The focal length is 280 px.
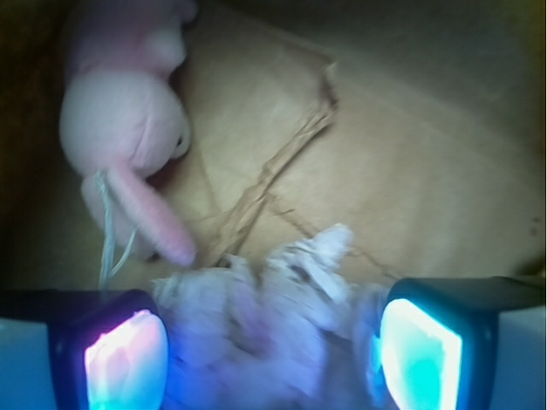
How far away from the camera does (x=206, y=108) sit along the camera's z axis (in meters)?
0.105

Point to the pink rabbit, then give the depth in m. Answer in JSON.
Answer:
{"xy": [123, 128], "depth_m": 0.071}

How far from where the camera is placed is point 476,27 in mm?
90

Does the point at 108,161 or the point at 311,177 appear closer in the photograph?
the point at 108,161

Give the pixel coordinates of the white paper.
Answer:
(273, 315)

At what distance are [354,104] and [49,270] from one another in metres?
0.132

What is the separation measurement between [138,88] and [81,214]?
0.189ft

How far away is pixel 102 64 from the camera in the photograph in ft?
0.235

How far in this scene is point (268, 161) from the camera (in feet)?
0.342

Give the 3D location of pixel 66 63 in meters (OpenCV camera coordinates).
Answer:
(-0.055, -0.041, 0.075)

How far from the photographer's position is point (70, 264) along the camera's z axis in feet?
0.334

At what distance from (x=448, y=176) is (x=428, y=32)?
0.055m

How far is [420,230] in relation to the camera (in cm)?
10.5

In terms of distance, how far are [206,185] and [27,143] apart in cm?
7.2

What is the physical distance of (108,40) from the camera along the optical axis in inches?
2.85

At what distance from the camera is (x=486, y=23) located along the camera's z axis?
0.285ft

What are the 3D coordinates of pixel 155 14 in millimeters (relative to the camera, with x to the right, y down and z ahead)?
(-30, -57, 78)

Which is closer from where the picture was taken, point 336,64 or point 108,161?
point 108,161
